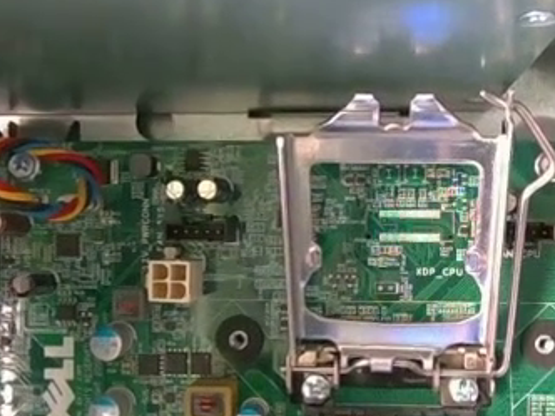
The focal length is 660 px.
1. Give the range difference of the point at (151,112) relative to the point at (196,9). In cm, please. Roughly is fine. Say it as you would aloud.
Nine centimetres
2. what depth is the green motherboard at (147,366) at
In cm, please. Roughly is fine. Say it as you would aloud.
Seventeen centimetres
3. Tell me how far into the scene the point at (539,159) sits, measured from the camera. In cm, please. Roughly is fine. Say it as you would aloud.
Fifteen centimetres
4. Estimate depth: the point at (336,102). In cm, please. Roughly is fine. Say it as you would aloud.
Sixteen centimetres
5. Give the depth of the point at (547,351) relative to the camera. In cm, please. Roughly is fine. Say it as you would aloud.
Fifteen centimetres
